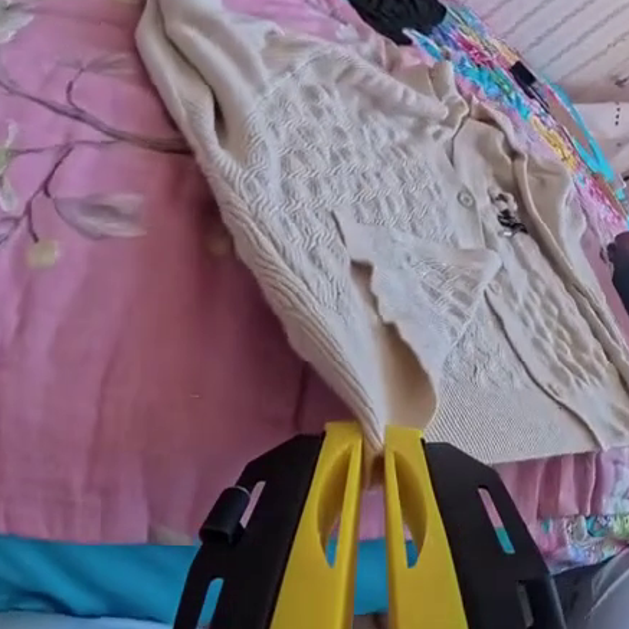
* **camera depth of the point at 127,603:** 19.7 centimetres.
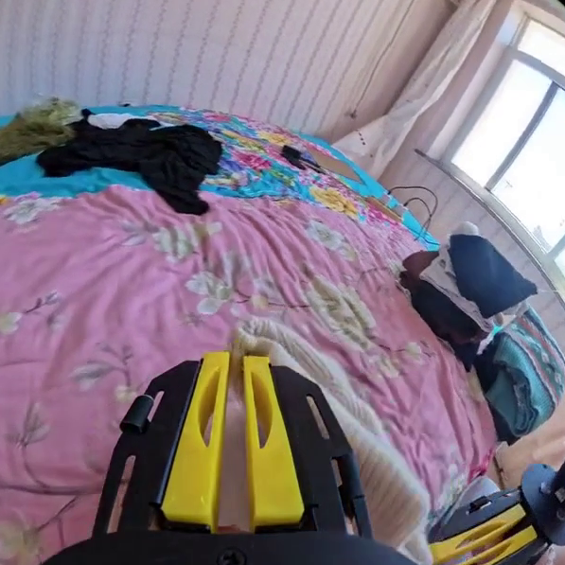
* **camera depth of the point at 393,228:** 126.3 centimetres.
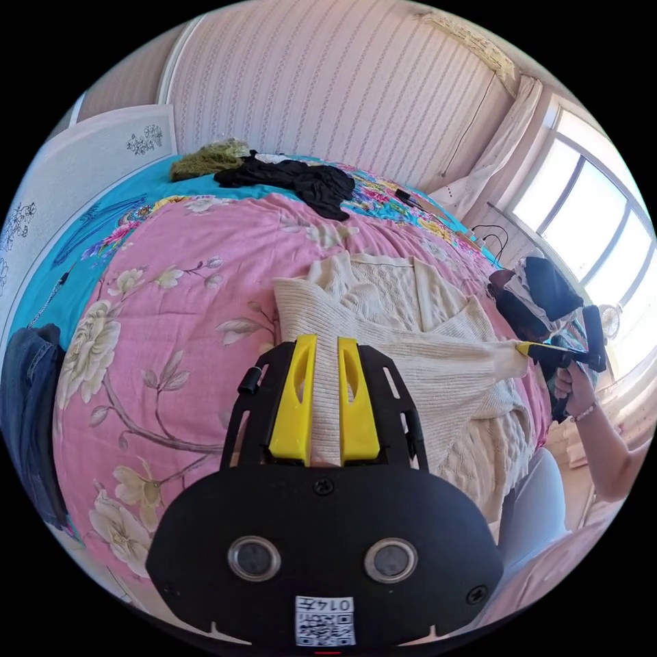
* **camera depth of the point at 282,166:** 71.3 centimetres.
